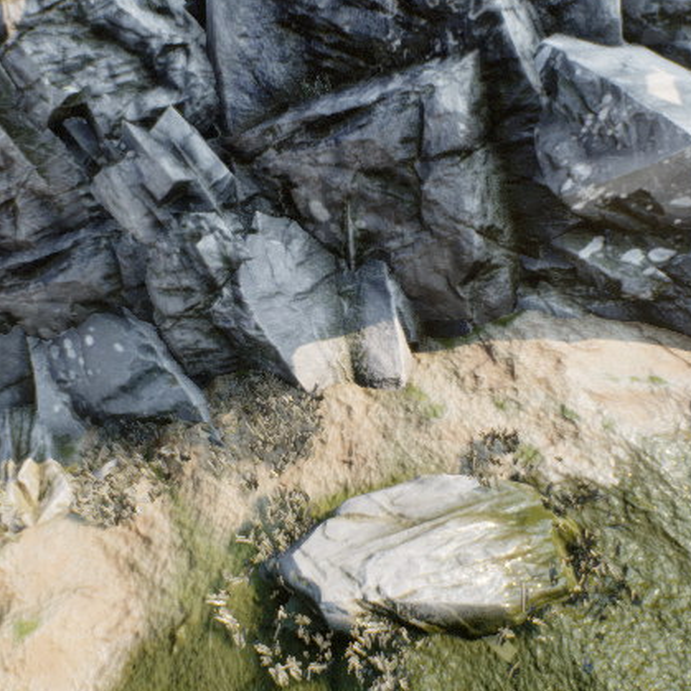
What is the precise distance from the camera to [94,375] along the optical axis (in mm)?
10302

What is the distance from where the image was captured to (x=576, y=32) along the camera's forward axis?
906 cm

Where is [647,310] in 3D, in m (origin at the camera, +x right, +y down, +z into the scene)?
(5.80, -0.69, 10.18)

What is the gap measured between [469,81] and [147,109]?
5.30 m

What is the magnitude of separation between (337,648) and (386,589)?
1.01 m

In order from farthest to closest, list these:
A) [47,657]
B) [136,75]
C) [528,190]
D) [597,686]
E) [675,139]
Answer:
[528,190] → [136,75] → [675,139] → [47,657] → [597,686]

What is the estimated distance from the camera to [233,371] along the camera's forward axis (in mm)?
10196

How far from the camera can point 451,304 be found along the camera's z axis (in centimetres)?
992

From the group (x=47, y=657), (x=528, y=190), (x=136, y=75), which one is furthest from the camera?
(x=528, y=190)

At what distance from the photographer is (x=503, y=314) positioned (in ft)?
33.5

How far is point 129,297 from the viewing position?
32.9ft

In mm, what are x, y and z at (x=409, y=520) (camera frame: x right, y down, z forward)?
(933, 2530, 7841)

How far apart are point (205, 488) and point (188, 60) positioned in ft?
24.2

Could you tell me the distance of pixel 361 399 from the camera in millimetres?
9433

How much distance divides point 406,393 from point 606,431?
3.24 metres

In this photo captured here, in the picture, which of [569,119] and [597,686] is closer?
[597,686]

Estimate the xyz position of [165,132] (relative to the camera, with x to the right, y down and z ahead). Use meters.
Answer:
(-3.05, -3.62, 8.75)

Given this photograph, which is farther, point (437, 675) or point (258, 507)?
point (258, 507)

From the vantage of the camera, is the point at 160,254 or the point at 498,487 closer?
the point at 498,487

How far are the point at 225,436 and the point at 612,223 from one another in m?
8.01

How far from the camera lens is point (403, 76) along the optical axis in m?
8.55

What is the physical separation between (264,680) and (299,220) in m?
7.20

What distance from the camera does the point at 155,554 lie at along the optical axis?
8366 millimetres
